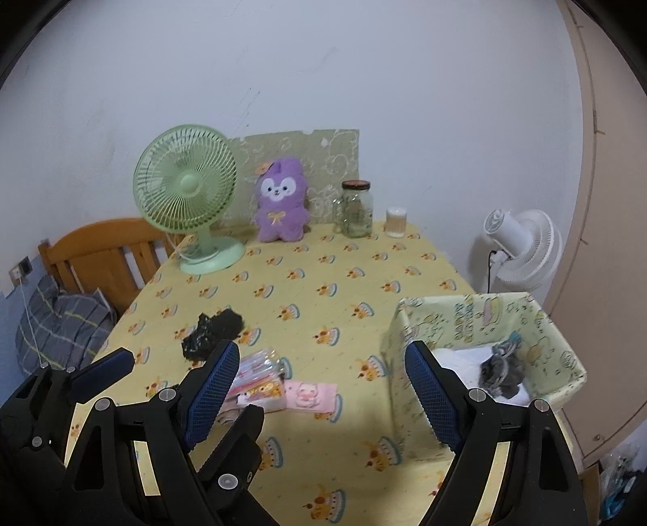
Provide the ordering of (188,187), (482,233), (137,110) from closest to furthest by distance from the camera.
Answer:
1. (188,187)
2. (137,110)
3. (482,233)

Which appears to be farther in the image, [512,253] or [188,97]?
[512,253]

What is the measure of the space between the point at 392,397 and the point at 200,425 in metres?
0.220

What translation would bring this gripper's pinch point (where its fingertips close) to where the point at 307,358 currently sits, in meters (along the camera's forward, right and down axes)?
(0.188, -0.019, 0.070)

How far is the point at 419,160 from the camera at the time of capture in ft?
2.069

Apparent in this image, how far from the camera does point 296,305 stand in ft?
1.352

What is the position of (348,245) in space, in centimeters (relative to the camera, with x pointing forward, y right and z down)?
(59.6, 6.6, -7.7)

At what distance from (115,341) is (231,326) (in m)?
0.248

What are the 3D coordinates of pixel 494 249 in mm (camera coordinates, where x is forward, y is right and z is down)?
(650, 550, -88)

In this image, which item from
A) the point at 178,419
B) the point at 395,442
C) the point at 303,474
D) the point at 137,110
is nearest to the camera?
the point at 178,419

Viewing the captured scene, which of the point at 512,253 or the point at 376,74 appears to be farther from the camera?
the point at 512,253

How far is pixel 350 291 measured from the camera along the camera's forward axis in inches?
17.22

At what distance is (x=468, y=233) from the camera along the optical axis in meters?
0.756

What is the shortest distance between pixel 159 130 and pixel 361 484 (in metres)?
0.883

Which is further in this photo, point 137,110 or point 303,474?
point 137,110

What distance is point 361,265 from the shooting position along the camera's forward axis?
1.683 feet

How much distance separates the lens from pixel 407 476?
6.82 inches

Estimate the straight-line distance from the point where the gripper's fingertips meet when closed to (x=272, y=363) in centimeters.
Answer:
14.1

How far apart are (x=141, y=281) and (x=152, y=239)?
21.9 centimetres

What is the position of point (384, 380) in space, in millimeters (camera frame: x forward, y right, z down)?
(278, 77, 125)

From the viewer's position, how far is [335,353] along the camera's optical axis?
32.2 cm

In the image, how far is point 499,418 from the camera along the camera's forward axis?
0.054 m

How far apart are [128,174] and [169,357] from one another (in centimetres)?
65.3

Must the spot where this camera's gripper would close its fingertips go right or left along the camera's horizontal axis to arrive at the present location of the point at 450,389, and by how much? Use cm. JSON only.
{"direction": "right", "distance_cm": 4.5}

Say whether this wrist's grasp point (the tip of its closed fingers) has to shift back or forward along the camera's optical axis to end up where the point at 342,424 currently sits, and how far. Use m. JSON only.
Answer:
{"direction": "forward", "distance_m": 0.104}

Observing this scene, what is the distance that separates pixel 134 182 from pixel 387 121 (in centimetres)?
62.8

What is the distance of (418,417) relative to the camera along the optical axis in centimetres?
15.2
